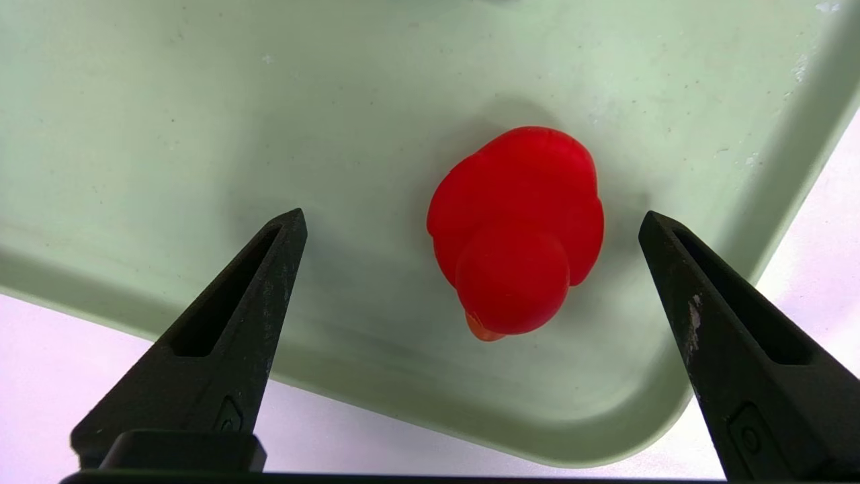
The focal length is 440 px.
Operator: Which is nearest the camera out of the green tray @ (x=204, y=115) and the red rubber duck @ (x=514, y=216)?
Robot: red rubber duck
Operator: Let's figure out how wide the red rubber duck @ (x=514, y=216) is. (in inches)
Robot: 1.7
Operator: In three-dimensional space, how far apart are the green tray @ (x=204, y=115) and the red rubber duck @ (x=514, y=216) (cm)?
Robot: 9.6
